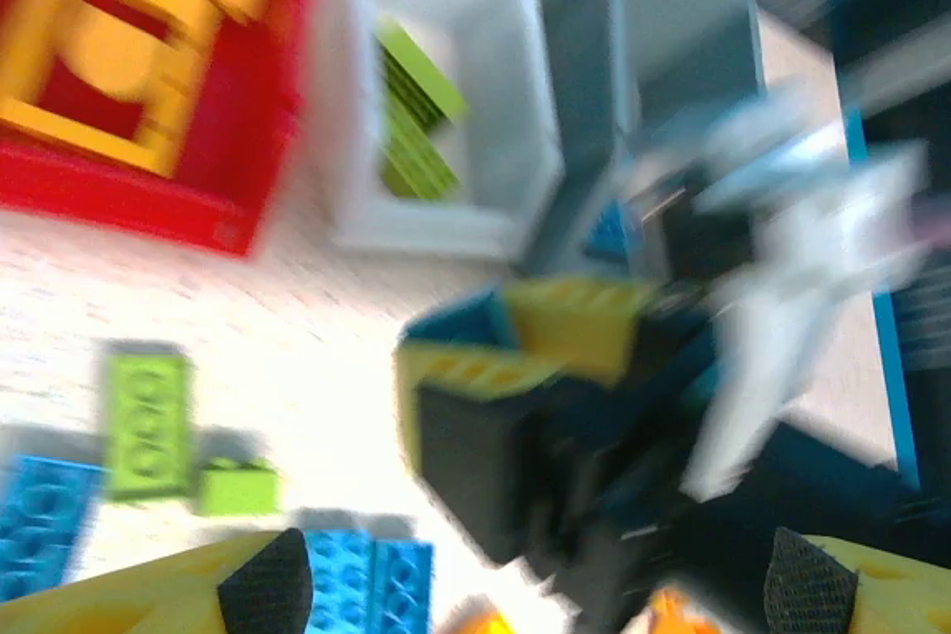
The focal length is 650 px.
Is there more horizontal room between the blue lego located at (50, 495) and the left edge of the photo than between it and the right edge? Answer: no
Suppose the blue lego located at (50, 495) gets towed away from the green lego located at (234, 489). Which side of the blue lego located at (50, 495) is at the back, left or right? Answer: right
